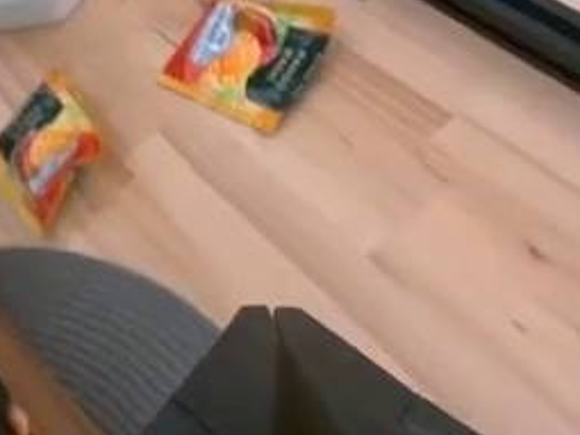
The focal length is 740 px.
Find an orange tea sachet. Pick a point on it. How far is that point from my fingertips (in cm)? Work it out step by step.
Where the fingertips would meet: pixel (277, 340), depth ≈ 10.9 cm
Orange tea sachet: pixel (253, 46), depth ≈ 35.8 cm
Forward = object depth − fingertip depth = 35.8 − 10.9 = 24.9 cm
Right of the fingertips ≈ 1.3 cm
Down from the fingertips ≈ -10.0 cm
Total distance = √(forward² + right² + down²) = √(24.9² + 1.3² + (-10.0)²) = 26.9 cm
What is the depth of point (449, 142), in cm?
30.8
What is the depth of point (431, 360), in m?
0.271
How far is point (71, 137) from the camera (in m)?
0.362
